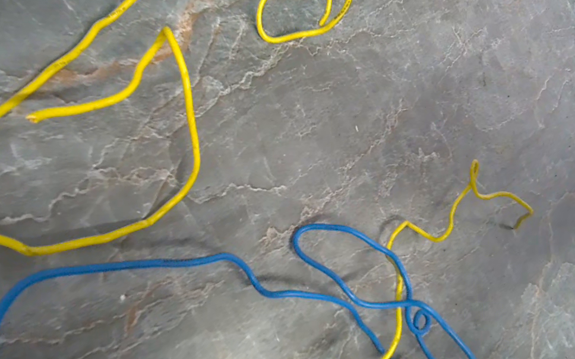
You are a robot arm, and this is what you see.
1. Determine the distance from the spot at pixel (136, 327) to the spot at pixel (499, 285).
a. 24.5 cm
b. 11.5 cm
a. 24.5 cm
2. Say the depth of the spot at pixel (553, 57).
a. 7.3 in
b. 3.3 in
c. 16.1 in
c. 16.1 in
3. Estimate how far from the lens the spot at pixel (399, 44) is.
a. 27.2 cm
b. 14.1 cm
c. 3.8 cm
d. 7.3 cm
a. 27.2 cm
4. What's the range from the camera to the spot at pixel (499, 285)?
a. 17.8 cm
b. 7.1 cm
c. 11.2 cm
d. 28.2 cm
d. 28.2 cm
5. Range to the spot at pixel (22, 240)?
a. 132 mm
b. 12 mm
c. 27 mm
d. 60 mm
a. 132 mm
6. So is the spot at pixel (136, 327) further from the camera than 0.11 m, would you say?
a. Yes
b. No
a. Yes
